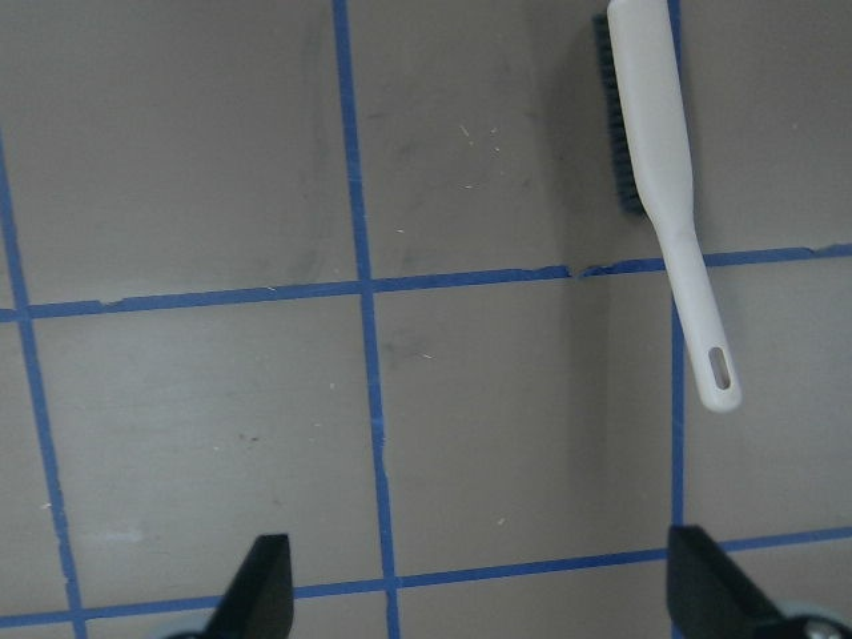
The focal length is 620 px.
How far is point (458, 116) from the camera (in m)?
0.436
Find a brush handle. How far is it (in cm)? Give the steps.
Location: (716, 380)
Edges: (678, 229), (725, 411)
Size in the image = sqrt((725 - 678)^2 + (411 - 229)^2) = 188 px
Actual size: about 12.1 cm
Depth = focal length * actual size / size in the image = 620 * 12.1 / 188 = 39.9 cm
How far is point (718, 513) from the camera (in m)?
0.503
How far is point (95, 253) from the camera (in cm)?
43.3
